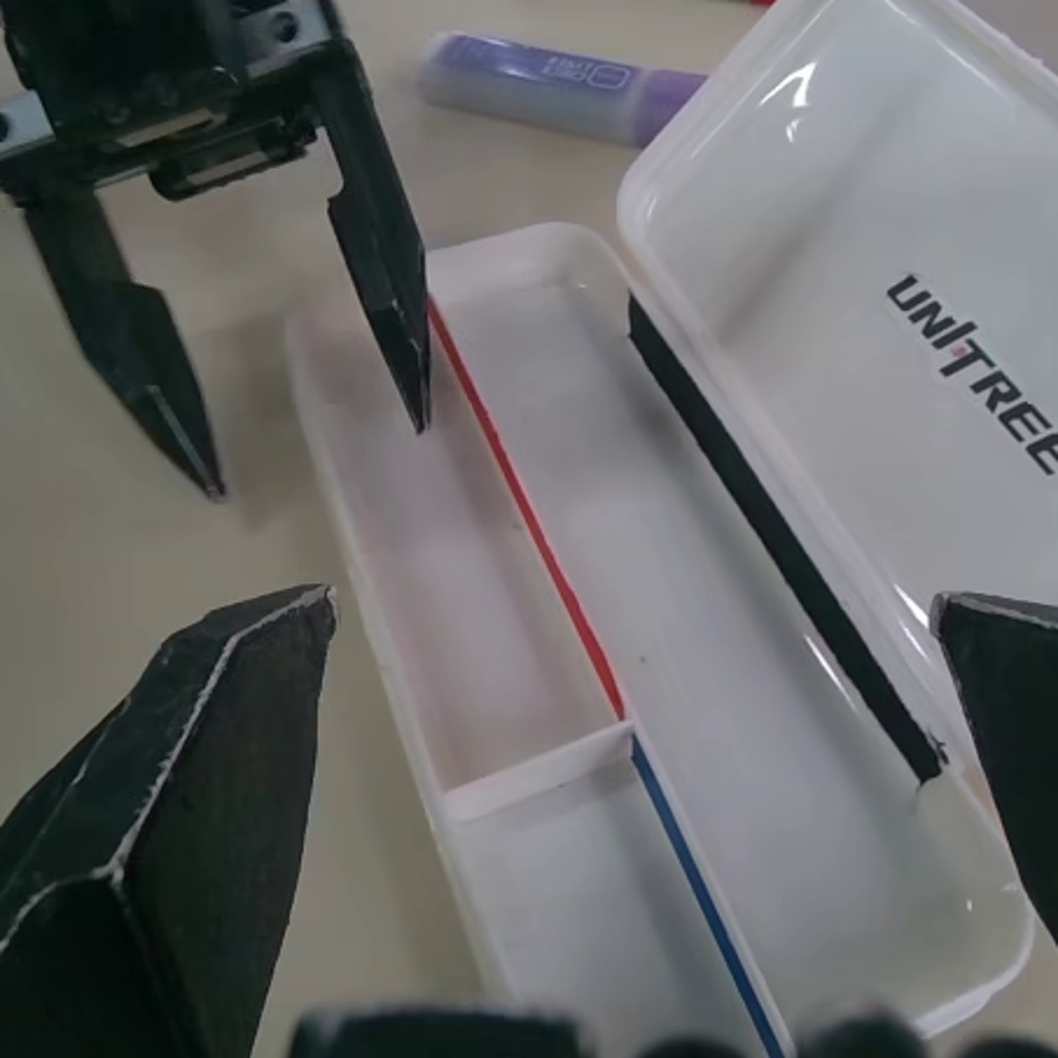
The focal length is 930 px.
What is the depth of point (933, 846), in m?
0.17
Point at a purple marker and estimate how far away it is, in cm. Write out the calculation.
Position in the image: (498, 78)
Edge pixels: (553, 129), (566, 55)
Size in pixels = sqrt((566 - 553)^2 + (129 - 55)^2) = 75 px
Actual size: about 2.2 cm
Depth = focal length * actual size / size in pixels = 930 * 2.2 / 75 = 27.3 cm
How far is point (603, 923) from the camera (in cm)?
16.3
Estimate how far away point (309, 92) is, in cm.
18.6
